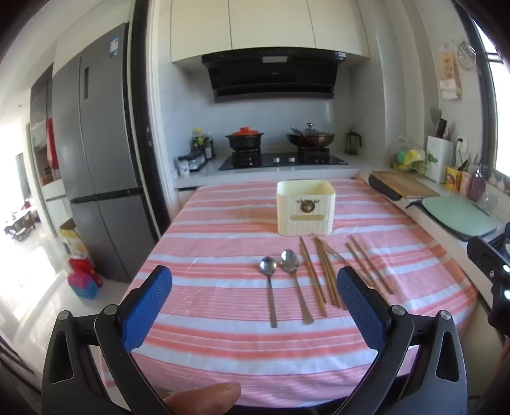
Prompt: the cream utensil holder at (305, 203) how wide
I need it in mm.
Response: 156 millimetres.

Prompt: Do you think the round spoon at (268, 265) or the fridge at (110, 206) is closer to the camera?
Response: The round spoon.

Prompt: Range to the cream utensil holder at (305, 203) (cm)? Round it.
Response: 50 centimetres.

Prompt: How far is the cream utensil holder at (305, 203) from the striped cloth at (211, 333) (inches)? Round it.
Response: 15 inches.

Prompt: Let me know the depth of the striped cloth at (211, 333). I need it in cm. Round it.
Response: 29 centimetres.

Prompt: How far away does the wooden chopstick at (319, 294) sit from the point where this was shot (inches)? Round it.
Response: 14 inches.

